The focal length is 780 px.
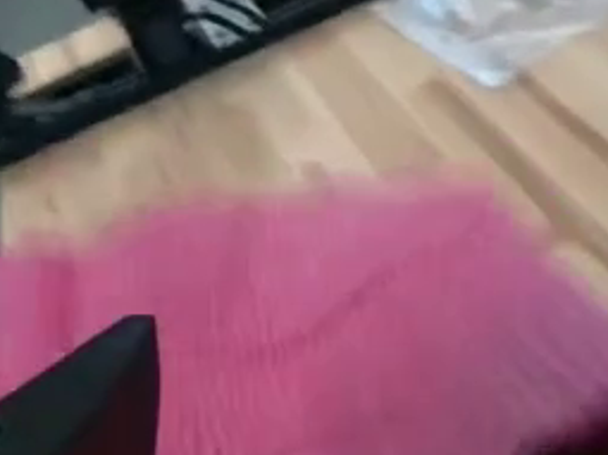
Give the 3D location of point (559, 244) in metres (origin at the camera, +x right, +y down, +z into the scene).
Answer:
(0.143, 0.009, 0.445)

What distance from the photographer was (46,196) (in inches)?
24.04

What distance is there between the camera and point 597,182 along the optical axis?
18.40 inches

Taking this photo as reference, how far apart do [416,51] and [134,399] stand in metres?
0.55

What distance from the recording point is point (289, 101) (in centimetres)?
60.9

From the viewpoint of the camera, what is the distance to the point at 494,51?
1.900 ft

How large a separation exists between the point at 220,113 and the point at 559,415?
55.2cm

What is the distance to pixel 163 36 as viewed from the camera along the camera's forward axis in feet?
2.12

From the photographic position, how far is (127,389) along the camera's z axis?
0.08 metres

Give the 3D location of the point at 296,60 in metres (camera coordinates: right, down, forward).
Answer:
(-0.007, -0.138, 0.643)

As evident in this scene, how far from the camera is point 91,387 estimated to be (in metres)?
0.08

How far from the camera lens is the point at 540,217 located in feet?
1.51

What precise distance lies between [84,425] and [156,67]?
0.62 metres

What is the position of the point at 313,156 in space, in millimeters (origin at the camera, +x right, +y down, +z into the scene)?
(6, -51, 556)

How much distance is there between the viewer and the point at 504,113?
532 millimetres
